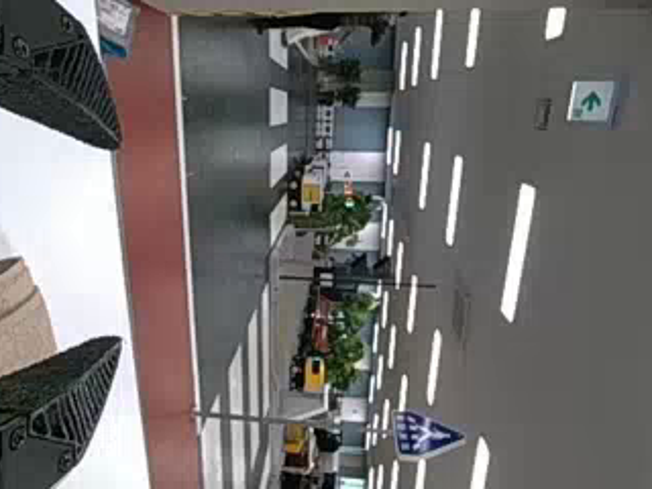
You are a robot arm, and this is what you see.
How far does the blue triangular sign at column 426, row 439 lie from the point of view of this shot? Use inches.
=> 121.9 inches
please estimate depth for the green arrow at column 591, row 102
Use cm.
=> 259.2 centimetres
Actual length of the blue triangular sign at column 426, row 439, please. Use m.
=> 0.490 metres
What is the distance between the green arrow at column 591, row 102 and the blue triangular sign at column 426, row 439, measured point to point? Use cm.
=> 241.8 centimetres
